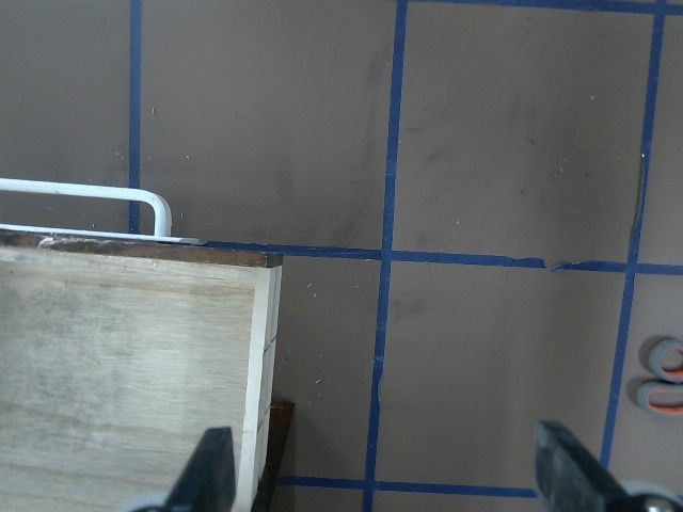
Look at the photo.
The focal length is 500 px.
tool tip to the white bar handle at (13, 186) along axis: 0.176 m.
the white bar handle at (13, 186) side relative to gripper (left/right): Left.
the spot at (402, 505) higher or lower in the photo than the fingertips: Lower.
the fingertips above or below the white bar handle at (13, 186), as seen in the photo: Below.
